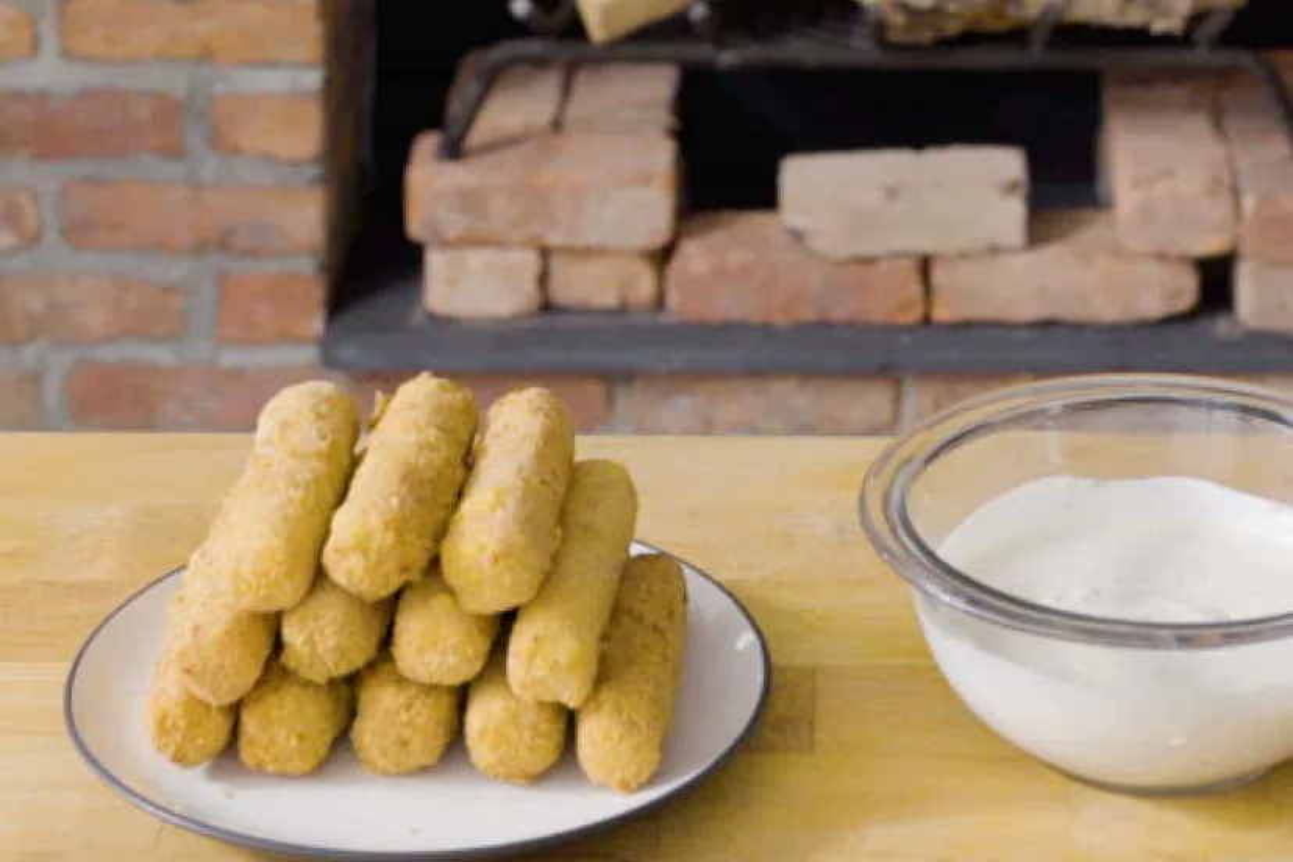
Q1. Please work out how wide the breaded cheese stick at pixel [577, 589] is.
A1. 0.03 m

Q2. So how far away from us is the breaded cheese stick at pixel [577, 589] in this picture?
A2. 1.20 m

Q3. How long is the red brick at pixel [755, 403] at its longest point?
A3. 0.17 m

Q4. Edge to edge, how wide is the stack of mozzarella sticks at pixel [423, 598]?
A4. 0.19 m

